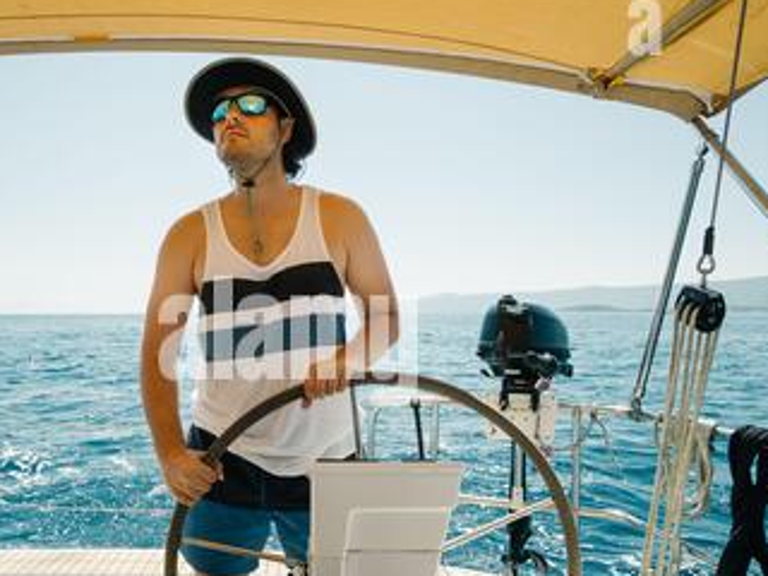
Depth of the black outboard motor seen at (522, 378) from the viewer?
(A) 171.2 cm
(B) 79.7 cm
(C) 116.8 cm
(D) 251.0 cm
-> (D) 251.0 cm
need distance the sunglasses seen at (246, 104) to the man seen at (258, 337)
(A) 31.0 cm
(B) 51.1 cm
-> (B) 51.1 cm
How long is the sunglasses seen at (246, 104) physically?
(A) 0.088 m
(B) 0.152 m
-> (B) 0.152 m
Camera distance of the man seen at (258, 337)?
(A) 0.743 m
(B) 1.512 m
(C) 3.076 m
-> (B) 1.512 m
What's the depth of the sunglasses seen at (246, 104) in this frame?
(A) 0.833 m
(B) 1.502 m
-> (B) 1.502 m
